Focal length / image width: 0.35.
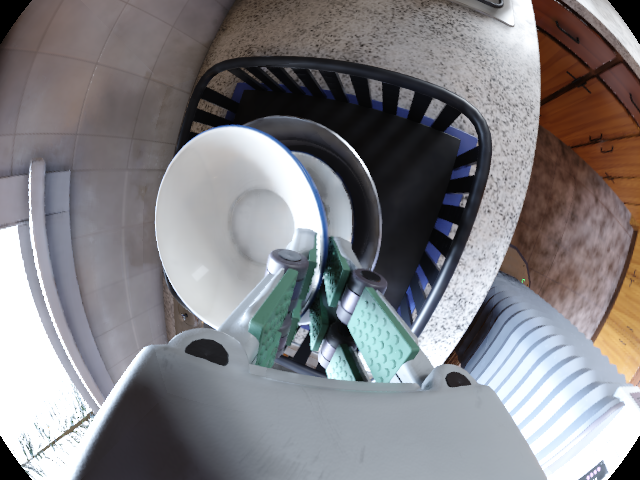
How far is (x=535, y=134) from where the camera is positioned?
0.199 metres

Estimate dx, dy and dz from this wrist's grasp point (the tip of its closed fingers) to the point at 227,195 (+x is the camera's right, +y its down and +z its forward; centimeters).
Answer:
(-8.0, -6.4, 6.3)

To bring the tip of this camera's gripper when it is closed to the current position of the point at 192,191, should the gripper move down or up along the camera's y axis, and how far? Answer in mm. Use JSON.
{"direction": "up", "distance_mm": 67}

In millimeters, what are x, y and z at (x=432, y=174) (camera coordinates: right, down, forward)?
(141, -82, 251)

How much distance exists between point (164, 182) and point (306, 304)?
0.143 meters

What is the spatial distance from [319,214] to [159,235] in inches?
5.66

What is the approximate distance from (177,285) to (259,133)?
0.142 metres

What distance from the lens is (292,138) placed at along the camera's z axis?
219 millimetres

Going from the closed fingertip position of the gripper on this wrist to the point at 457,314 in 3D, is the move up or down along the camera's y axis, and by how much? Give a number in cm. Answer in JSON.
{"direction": "down", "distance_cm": 8.8}

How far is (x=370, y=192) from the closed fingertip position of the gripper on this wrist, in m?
0.093

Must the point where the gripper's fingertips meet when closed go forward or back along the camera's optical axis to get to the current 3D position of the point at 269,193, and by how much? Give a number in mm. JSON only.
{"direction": "forward", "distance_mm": 60}

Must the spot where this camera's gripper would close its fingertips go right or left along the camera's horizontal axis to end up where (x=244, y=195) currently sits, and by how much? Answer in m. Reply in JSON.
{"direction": "left", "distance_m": 0.064}

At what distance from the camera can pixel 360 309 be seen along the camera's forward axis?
82 millimetres

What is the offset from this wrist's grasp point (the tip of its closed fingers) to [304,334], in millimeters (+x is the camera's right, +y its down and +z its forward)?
(-22, 136, 233)

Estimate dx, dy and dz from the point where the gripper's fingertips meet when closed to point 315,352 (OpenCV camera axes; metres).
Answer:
(-0.004, 0.171, 0.232)

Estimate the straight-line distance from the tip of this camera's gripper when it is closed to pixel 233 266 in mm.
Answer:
106

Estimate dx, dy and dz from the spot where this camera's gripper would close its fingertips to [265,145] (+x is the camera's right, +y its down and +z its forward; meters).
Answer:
(-0.031, -0.086, 0.008)

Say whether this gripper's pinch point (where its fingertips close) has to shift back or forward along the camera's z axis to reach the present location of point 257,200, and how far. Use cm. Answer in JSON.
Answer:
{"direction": "forward", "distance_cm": 6.4}

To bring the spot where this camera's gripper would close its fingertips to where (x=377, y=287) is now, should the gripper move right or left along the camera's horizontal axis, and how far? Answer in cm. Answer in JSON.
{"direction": "right", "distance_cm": 2.6}

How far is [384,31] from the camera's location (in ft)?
0.750
